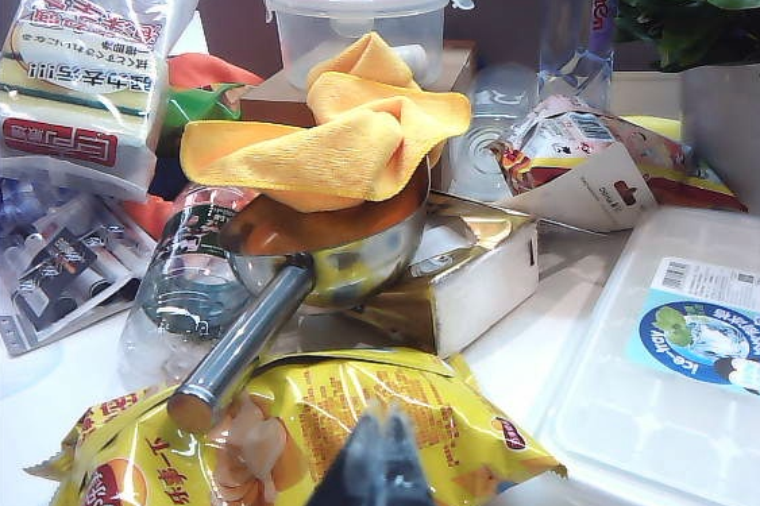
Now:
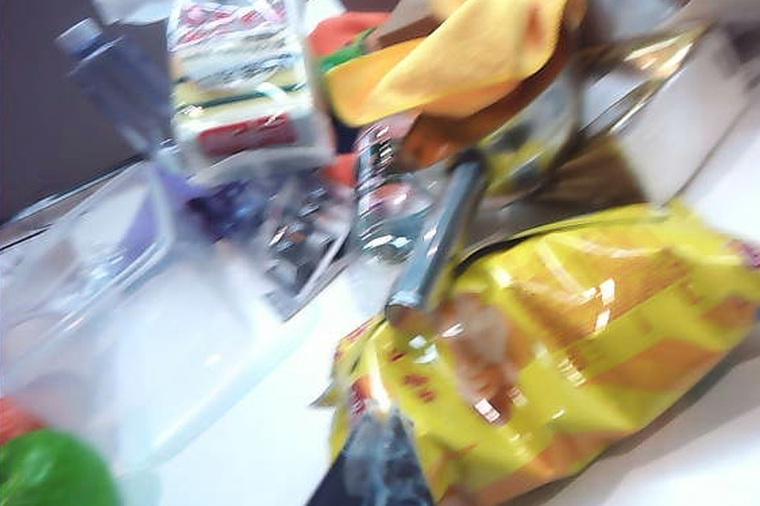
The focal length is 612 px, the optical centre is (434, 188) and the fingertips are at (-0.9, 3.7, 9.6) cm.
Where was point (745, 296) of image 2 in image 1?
[493, 470]
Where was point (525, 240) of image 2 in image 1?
[326, 361]
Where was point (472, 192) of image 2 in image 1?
[293, 299]
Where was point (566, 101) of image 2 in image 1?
[402, 240]
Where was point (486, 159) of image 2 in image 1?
[315, 269]
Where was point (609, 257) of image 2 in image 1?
[396, 402]
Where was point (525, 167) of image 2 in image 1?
[347, 287]
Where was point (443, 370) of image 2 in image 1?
[202, 472]
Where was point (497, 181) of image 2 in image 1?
[316, 291]
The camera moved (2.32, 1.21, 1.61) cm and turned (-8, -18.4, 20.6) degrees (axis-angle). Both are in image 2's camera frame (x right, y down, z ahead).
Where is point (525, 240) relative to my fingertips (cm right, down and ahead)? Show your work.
Match in image 1: (326, 361)
Lens distortion: small
Without the rotation = (326, 361) rotated by (8, 18.4, -20.6) degrees = (572, 265)
Shift in x = 572 − 525 = 47 px
Pixels from centre = 572 − 434 = 138 px
Depth = (focal length × move right − pixels from centre × move ahead) / shift = (612 × 2.32 − 138 × 1.61) / 47 = (1419.84 − 222.18) / 47 = 1197.66 / 47 = 25.5 cm
Right of the camera = (x − centre x) × depth / focal length = (525 − 434) × 25.5 / 612 = 3.8 cm
Down from the camera = (y − centre y) × depth / focal length = (240 − 188) × 25.5 / 612 = 2.2 cm
From the fingertips = (right, down, depth) − fingertips = (3.8, 2.2, 25.5) − (-0.9, 3.7, 9.6) = (4.7, -1.5, 15.9) cm
Is that point where the fingertips would close? no
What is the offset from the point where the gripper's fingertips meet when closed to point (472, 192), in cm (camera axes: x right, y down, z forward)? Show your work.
Match in image 1: (293, 299)
Lens distortion: small
Without the rotation = (293, 299) rotated by (8, 18.4, -20.6) degrees = (520, 219)
Shift in x = 520 − 472 = 48 px
Pixels from centre = 520 − 434 = 86 px
Depth = (focal length × move right − pixels from centre × move ahead) / shift = (612 × 2.32 − 86 × 1.61) / 48 = (1419.84 − 138.46) / 48 = 1281.38 / 48 = 26.7 cm
Right of the camera = (x − centre x) × depth / focal length = (472 − 434) × 26.7 / 612 = 1.7 cm
Down from the camera = (y − centre y) × depth / focal length = (192 − 188) × 26.7 / 612 = 0.2 cm
From the fingertips = (right, down, depth) − fingertips = (1.7, 0.2, 26.7) − (-0.9, 3.7, 9.6) = (2.6, -3.5, 17.1) cm
Is that point where the fingertips would close? no
